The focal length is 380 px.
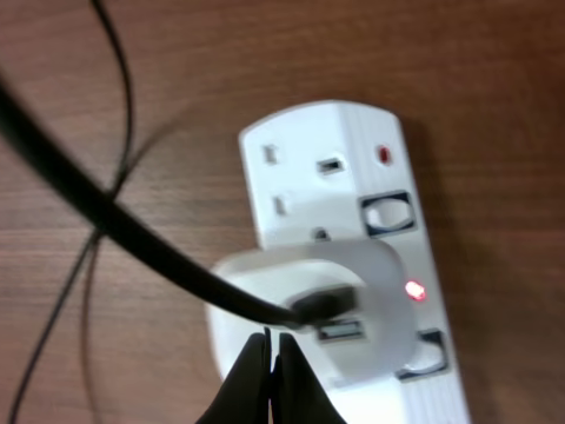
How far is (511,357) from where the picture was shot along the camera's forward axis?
153 mm

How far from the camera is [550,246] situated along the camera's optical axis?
15.2cm

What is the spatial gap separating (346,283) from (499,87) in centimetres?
11.3

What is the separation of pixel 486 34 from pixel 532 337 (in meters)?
0.13

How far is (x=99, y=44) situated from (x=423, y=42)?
0.18 metres

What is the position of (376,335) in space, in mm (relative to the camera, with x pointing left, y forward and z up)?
(-27, 112, -36)

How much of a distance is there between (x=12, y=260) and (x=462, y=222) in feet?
0.82

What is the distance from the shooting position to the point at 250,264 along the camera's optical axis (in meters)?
0.12

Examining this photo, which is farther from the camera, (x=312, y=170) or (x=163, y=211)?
(x=163, y=211)

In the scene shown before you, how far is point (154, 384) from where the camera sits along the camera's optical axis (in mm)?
195

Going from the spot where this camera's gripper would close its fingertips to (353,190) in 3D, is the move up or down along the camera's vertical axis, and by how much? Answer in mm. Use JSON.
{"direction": "up", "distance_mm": 43}

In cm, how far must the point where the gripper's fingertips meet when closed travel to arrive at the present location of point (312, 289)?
2.7

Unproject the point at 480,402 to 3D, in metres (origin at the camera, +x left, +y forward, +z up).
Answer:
(-0.080, 0.155, -0.077)

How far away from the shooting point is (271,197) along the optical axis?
0.16 meters

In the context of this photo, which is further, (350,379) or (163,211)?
(163,211)

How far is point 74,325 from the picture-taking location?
0.21m

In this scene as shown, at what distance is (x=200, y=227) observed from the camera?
0.639 ft

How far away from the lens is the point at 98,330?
20.6 centimetres

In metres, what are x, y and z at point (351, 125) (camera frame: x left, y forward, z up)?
(-0.027, 0.152, 0.034)

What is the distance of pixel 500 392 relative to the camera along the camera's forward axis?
15.3cm

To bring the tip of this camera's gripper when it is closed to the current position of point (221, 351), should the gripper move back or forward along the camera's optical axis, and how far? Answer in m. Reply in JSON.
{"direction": "forward", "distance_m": 0.031}

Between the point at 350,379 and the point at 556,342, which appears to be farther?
the point at 556,342

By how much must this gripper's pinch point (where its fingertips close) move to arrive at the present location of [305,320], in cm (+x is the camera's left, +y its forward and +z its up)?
(-0.9, 1.1, 0.5)

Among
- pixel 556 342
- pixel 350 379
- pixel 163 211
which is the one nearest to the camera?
pixel 350 379

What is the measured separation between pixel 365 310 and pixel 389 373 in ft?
0.07

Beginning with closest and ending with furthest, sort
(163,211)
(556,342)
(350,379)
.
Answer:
(350,379), (556,342), (163,211)

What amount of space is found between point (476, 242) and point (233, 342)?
0.350 feet
